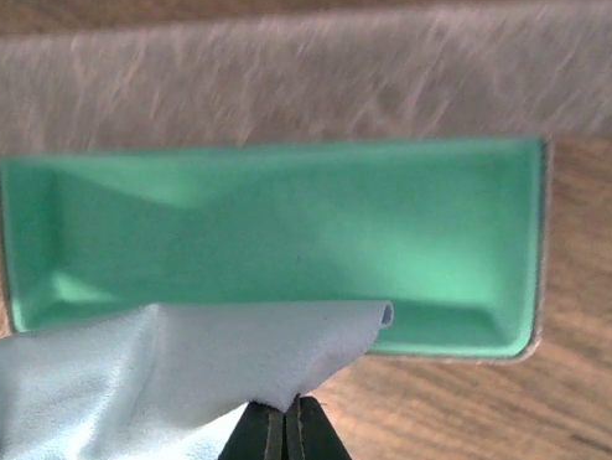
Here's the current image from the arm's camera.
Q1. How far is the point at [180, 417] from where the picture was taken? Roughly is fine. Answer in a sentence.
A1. Seen from the camera, the point at [180, 417] lies at a depth of 96 millimetres.

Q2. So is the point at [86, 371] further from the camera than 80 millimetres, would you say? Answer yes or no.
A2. yes

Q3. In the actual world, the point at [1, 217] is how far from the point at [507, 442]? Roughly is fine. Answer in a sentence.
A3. Measured point to point, the point at [1, 217] and the point at [507, 442] are 177 millimetres apart.

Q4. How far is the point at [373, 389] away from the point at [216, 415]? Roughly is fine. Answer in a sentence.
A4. In the real scene, the point at [373, 389] and the point at [216, 415] are separated by 79 millimetres, point to point.

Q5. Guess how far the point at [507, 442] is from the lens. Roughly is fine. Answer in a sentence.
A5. From the viewpoint of this photo, the point at [507, 442] is 158 millimetres away.

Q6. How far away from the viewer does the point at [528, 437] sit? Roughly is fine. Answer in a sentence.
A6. The z-distance from the camera to the point at [528, 437] is 157 millimetres.

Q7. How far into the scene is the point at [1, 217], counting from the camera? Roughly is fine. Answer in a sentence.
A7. The point at [1, 217] has a depth from the camera of 145 millimetres.

